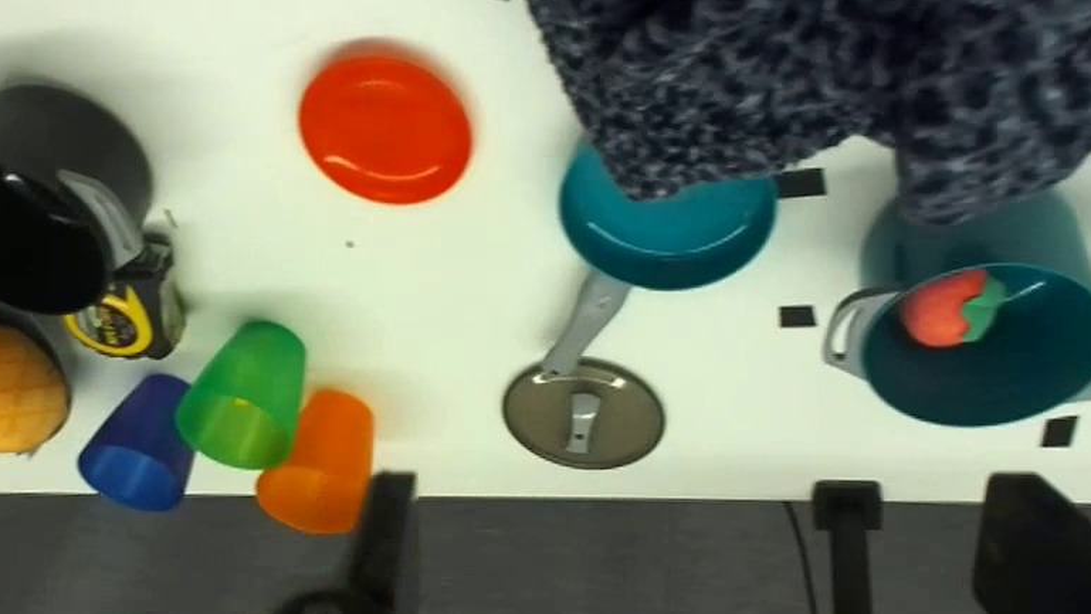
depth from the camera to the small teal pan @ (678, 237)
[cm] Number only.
58.3
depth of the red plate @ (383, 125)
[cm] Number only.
56.5
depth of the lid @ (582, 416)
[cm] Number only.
72.5
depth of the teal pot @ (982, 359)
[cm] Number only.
55.5
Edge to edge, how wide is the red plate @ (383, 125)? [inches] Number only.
3.7
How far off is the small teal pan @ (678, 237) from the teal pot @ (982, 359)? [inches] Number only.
6.8
